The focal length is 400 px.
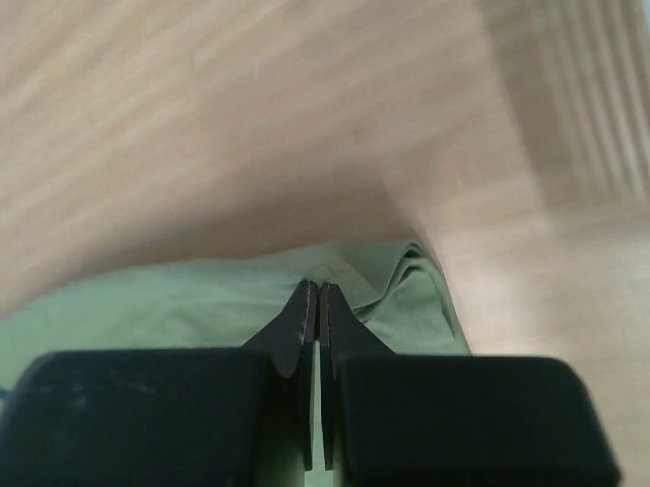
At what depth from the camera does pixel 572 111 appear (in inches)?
6.37

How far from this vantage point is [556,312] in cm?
19.0

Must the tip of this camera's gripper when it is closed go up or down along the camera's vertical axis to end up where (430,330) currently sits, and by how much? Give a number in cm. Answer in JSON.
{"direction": "down", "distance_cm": 3.0}

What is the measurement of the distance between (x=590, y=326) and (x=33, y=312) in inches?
16.74

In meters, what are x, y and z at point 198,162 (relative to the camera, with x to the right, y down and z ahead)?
(-0.077, -0.049, 0.240)

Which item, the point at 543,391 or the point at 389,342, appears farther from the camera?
the point at 389,342

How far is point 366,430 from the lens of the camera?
0.106 ft

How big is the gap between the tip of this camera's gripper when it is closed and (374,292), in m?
0.075

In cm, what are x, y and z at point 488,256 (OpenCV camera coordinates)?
(7.9, 0.6, 19.4)

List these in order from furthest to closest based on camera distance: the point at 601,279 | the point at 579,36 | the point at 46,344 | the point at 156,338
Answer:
the point at 46,344 > the point at 156,338 > the point at 601,279 > the point at 579,36

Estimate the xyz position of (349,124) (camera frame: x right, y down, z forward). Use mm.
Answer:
(12, -59, 198)

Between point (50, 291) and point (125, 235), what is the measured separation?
0.124 meters

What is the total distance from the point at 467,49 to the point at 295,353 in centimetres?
15.3

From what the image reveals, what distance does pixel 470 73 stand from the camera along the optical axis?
171 millimetres

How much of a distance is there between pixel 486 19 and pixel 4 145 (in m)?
0.346

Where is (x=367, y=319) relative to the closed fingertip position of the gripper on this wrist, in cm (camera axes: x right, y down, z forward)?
(2.6, 2.5, 7.5)

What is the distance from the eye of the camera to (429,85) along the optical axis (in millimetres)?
179

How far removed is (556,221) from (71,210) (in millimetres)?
321

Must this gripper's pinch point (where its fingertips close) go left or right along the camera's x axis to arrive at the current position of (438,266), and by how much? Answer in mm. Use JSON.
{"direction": "right", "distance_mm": 60}

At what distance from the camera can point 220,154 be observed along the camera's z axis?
0.232 metres

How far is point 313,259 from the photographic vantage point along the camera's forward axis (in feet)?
0.754

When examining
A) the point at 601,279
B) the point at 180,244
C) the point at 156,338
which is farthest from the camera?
the point at 156,338

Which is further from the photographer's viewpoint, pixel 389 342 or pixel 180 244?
pixel 180 244

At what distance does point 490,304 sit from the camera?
20.1 cm

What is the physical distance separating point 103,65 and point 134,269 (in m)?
0.138

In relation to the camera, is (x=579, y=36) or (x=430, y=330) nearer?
(x=579, y=36)

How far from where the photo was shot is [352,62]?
188 mm
